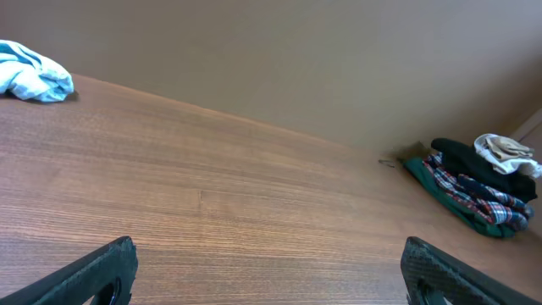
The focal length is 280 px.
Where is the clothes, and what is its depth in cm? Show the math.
Position in the image: (35, 75)
Opposite edges: (32, 100), (38, 54)
Apparent size = √((38 − 32)² + (100 − 54)²) = 46 px
True size ≈ 6.8 cm
Distance from the camera = focal length × true size / apparent size = 280 × 6.8 / 46 = 41.4 cm
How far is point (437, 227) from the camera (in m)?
0.565
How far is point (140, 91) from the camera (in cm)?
55.2
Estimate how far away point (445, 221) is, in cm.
60.3
